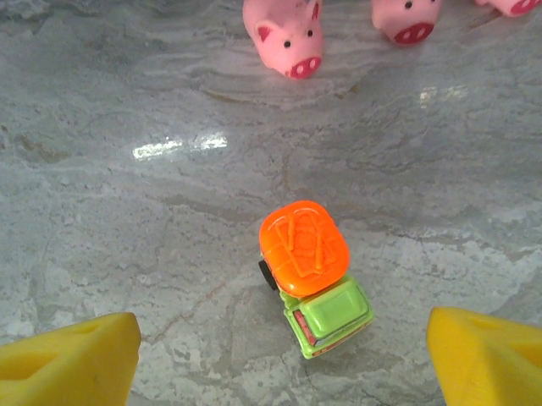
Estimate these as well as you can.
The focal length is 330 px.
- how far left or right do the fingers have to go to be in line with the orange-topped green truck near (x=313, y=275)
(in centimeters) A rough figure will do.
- Maybe 1 cm to the right.
